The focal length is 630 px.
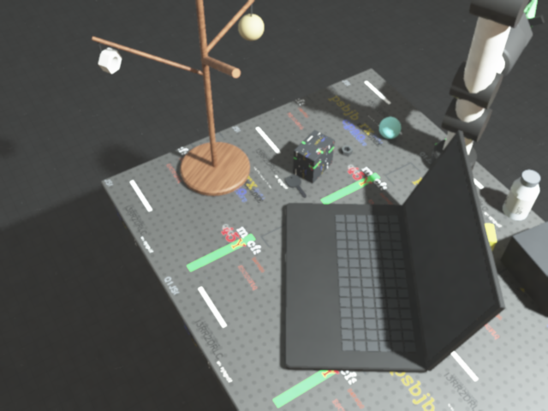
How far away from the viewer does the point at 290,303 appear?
3.309 feet

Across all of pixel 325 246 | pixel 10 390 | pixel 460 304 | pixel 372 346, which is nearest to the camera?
pixel 460 304

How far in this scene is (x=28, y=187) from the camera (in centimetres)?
229.0

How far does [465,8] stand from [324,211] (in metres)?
2.28

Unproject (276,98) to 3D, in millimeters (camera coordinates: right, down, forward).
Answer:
(12, -445, 2610)

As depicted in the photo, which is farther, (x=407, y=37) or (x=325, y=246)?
(x=407, y=37)

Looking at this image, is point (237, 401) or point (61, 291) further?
point (61, 291)

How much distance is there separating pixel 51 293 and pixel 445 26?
82.35 inches

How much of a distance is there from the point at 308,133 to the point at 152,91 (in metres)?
1.51

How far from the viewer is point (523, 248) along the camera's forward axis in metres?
1.01

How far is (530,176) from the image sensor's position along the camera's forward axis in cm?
107.7

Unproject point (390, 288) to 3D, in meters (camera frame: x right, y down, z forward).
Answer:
(0.189, 0.135, 1.028)

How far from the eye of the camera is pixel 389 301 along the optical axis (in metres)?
1.01

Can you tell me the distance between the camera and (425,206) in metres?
1.05

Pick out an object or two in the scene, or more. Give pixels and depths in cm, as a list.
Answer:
- nut (110, 60): 98.5 cm
- laptop (390, 276): 104.2 cm

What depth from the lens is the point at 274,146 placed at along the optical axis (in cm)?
124.7

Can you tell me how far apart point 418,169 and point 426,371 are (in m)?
0.42

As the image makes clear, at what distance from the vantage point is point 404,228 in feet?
3.63
